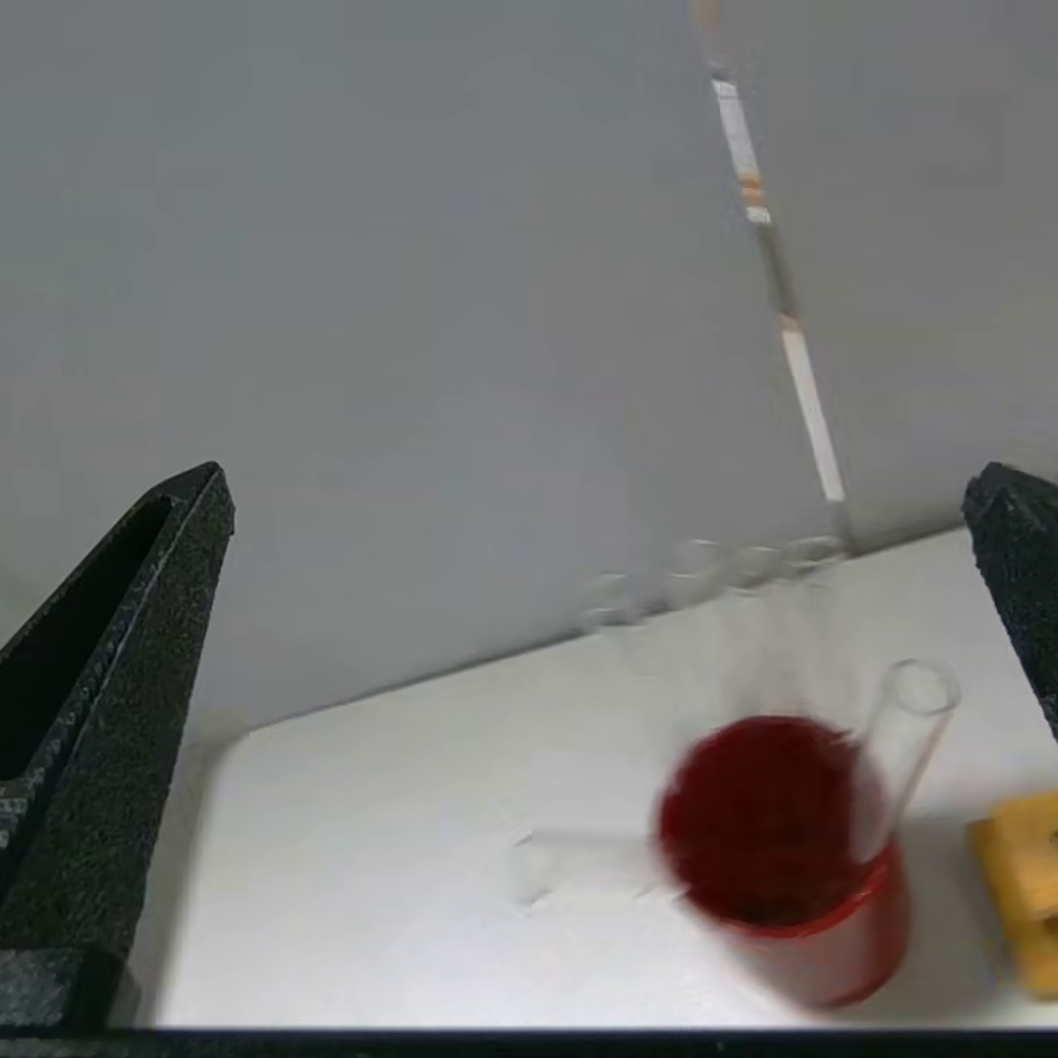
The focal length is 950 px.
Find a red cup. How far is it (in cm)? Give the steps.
Location: (770, 872)
Endpoints: (725, 725), (844, 1004)
Size in pixels = √((844 − 725)² + (1004 − 725)²) = 303 px
Actual size ≈ 10.9 cm
Depth = focal length × actual size ÷ size in pixels = 950 × 10.9 ÷ 303 = 34.2 cm
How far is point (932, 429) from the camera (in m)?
0.444
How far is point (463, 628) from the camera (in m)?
0.533
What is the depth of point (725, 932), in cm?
30.8
